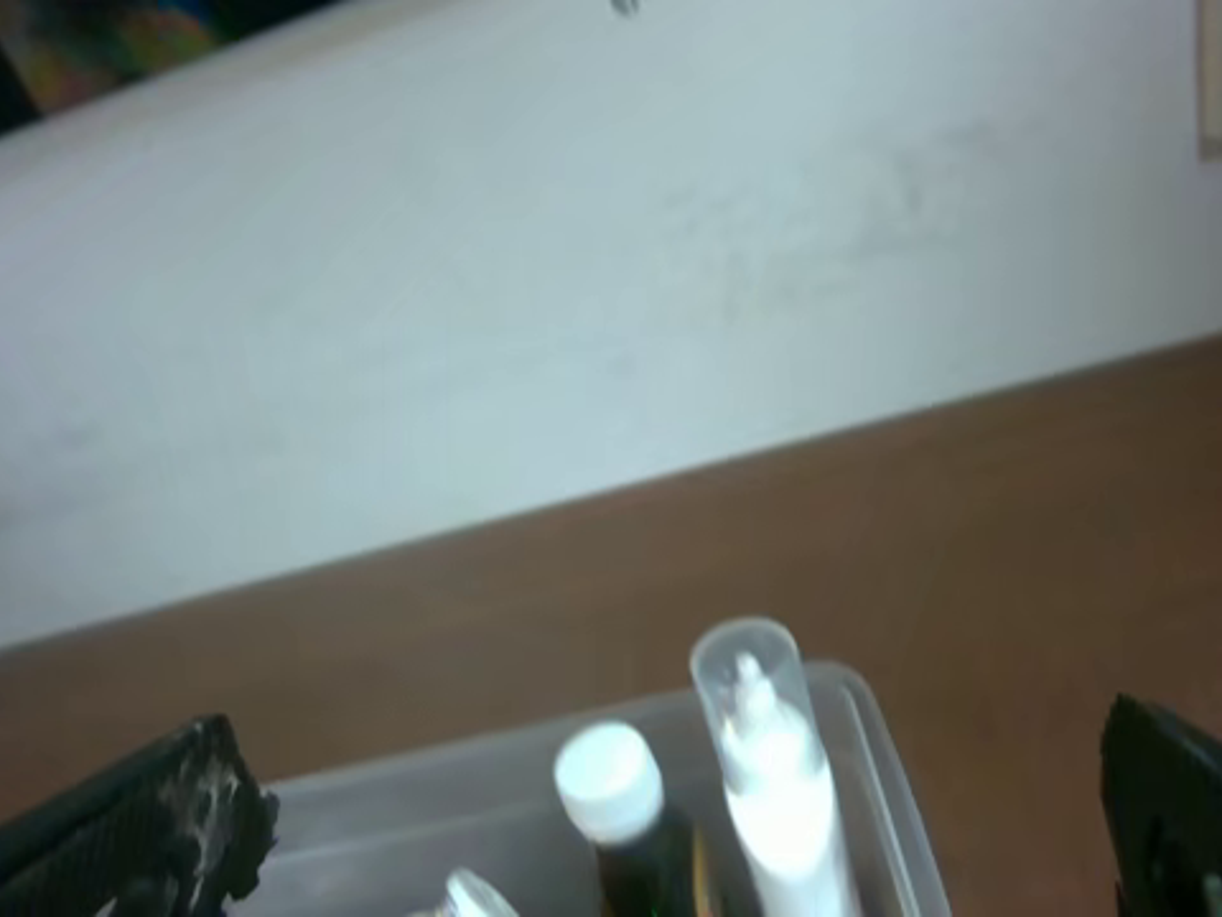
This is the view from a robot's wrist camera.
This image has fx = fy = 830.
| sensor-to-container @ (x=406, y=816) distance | 0.314 metres |
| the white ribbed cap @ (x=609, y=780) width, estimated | 0.029 metres |
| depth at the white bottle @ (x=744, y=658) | 0.226 metres |
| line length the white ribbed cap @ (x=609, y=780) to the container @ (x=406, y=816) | 0.115 metres |
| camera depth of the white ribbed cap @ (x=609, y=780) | 0.243 metres |
